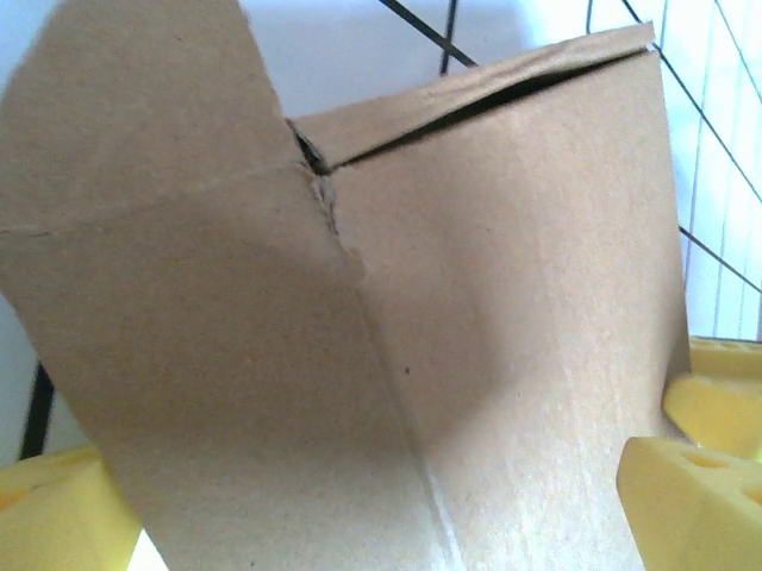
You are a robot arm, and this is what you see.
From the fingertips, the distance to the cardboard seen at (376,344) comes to 1.0 inches.
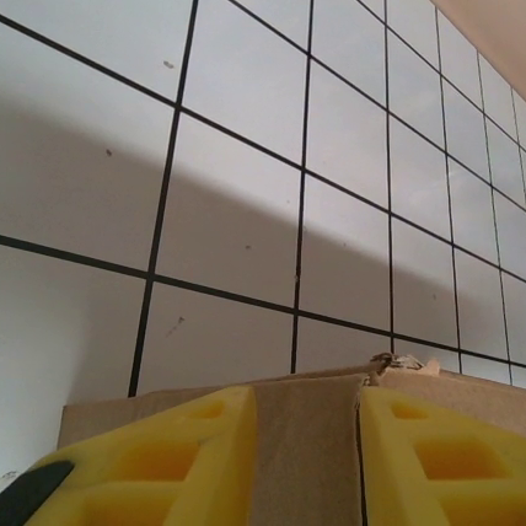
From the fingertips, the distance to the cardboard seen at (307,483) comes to 0.6 inches.
